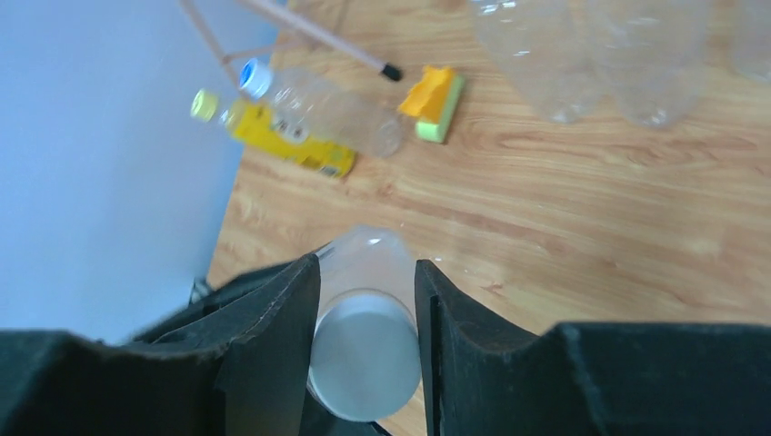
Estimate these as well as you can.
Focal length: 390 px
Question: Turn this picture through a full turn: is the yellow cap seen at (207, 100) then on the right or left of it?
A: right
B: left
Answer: B

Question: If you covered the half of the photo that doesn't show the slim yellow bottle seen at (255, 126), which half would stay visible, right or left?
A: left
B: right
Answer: A

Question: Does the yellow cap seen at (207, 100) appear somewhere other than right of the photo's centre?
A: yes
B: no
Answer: A

